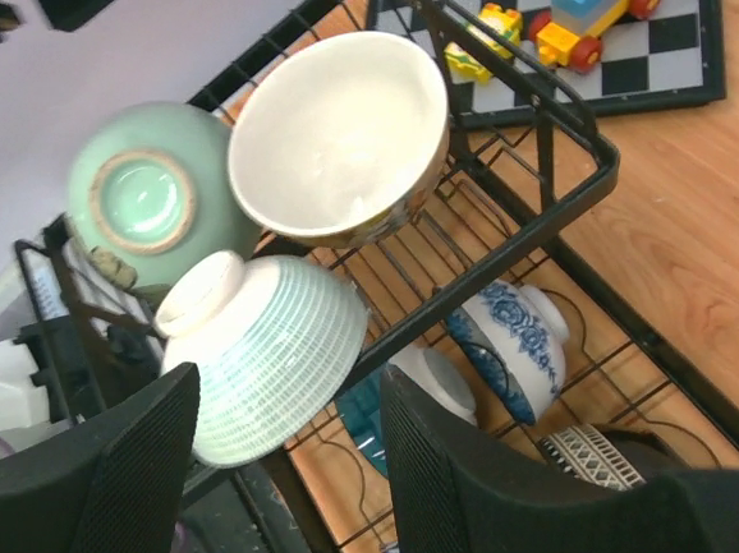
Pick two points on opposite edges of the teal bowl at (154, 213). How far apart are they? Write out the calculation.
Physical size ≈ 9.2 cm
Edges: (74, 239), (226, 164)
Apparent size = √((226 − 74)² + (239 − 164)²) = 169 px
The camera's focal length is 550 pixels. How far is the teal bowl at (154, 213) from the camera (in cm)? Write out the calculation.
Depth = focal length × physical size ÷ apparent size = 550 × 9.2 ÷ 169 = 29.9 cm
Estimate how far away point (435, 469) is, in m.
0.09
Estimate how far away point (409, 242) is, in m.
0.52
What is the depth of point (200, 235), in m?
0.28
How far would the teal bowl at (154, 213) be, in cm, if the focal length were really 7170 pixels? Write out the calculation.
Depth = focal length × physical size ÷ apparent size = 7170 × 9.2 ÷ 169 = 390.3 cm
